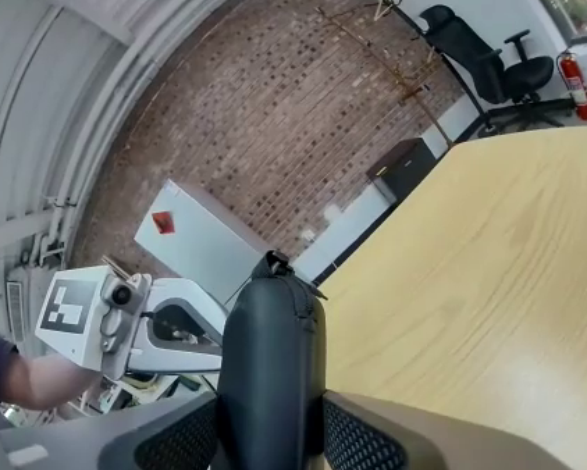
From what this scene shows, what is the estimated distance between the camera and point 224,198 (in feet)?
6.212

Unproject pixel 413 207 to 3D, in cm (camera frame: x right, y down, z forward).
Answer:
(22.7, -5.8, 38.6)

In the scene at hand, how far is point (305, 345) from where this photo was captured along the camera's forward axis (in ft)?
0.261

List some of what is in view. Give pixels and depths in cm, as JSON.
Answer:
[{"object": "case", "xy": [266, 427], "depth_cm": 6.0}]

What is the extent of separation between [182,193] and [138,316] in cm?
130.6

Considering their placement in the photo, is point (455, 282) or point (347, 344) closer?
point (455, 282)

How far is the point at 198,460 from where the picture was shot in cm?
4.9

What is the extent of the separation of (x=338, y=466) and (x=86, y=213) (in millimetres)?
2909

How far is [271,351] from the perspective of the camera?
0.249ft

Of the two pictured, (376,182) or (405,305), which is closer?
(405,305)

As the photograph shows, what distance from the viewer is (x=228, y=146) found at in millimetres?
1805

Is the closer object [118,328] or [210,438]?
[210,438]

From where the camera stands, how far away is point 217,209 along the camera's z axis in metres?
1.548

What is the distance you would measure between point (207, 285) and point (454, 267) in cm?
147.7

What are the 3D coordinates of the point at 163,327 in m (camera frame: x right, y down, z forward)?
(-0.117, 0.079, 0.155)

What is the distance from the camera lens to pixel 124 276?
1869 mm

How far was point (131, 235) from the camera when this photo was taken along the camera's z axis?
189.0 cm

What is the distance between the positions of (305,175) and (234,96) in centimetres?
92.9
